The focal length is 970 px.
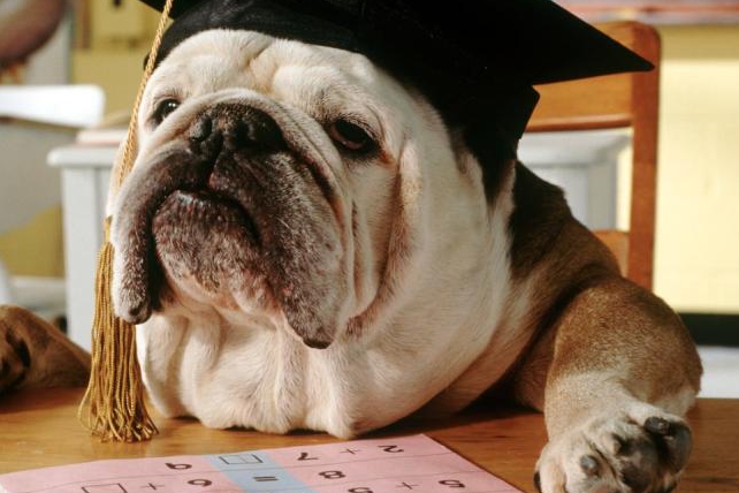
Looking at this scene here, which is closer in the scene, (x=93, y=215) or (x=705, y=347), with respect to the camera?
(x=93, y=215)

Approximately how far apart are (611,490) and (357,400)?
210 millimetres

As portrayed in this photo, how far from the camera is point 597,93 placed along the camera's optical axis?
4.33ft

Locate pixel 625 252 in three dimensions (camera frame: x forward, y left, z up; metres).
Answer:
(1.24, -0.32, -0.01)

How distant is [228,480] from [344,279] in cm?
15

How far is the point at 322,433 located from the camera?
735 mm

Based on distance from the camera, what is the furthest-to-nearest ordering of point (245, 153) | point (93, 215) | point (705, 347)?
point (705, 347), point (93, 215), point (245, 153)

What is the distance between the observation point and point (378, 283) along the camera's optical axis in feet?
2.25

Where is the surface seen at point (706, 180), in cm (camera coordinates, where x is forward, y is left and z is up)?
(339, -115, 23)

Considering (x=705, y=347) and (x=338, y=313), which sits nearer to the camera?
(x=338, y=313)

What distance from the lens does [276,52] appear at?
0.67 meters

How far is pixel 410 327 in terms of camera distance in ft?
2.31

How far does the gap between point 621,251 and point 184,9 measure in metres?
0.68

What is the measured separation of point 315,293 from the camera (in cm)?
63

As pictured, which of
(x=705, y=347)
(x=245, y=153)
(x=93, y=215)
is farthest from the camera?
(x=705, y=347)

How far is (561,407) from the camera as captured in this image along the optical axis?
676 mm

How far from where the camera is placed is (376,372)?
703mm

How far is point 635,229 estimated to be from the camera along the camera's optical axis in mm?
1288

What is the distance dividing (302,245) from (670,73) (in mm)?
2999

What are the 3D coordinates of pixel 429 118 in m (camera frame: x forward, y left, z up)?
(0.69, -0.04, 0.09)

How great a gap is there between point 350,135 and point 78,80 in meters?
3.45

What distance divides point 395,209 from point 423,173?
33 millimetres
